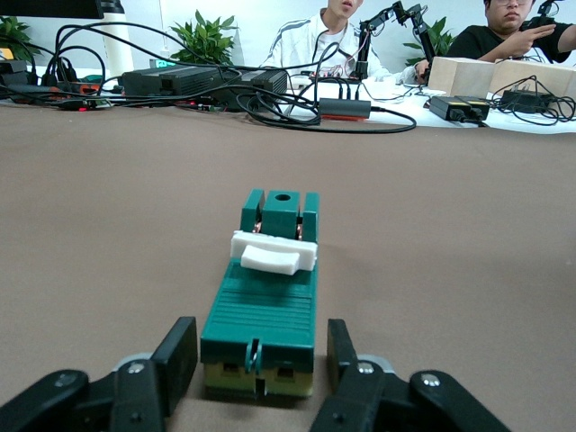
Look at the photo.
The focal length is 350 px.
**For the spot at pixel (453, 186) and the spot at pixel (462, 380), which is farther from the camera?**
The spot at pixel (453, 186)

**What's the camera-distance offset of the spot at pixel (482, 208) beyond the spot at pixel (49, 401)?**
21.1 centimetres

**Where along the depth axis is the spot at pixel (393, 247), counting from the camera?**
24.5 centimetres

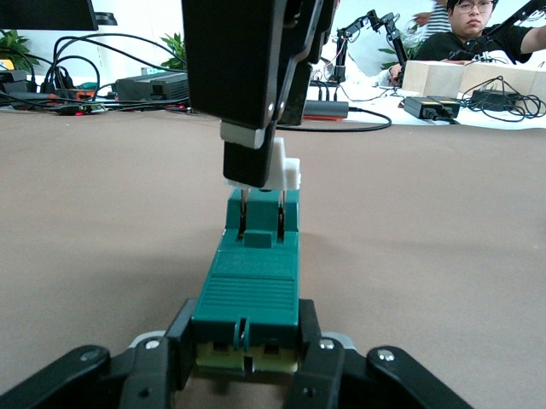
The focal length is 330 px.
**For the spot at pixel (359, 183) and the spot at pixel (478, 91), which is farther from the camera?**
The spot at pixel (478, 91)

**What's the camera-distance offset of the spot at pixel (355, 190) beyond the spot at pixel (41, 302)?**
14.3 centimetres

**Where along the depth axis is the spot at pixel (474, 91), counting from the camera?**
80.3 centimetres

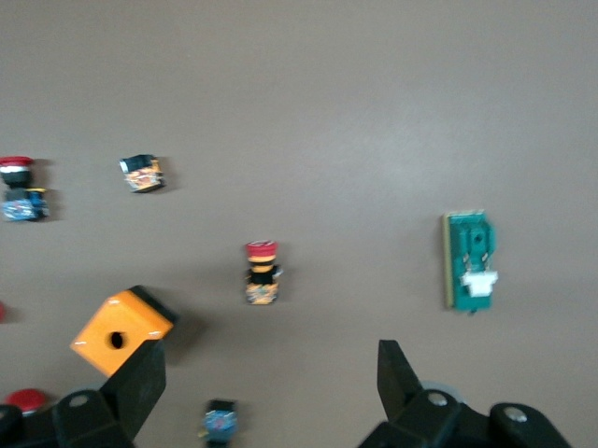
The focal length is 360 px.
**Where along the depth axis is the spot at pixel (33, 180), counting from the camera?**
45.8 centimetres

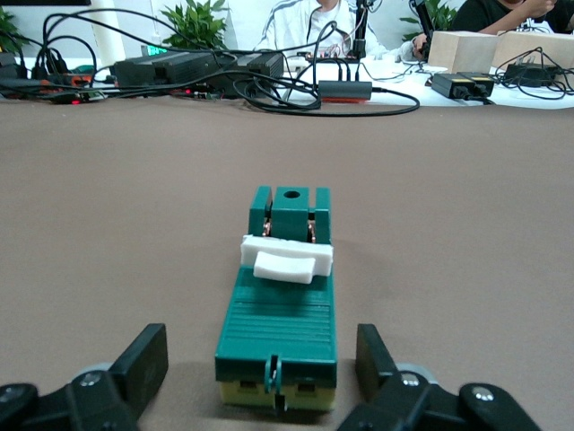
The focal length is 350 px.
**Where along the depth axis is the spot at pixel (526, 214), counting from the camera?**
26.2 centimetres

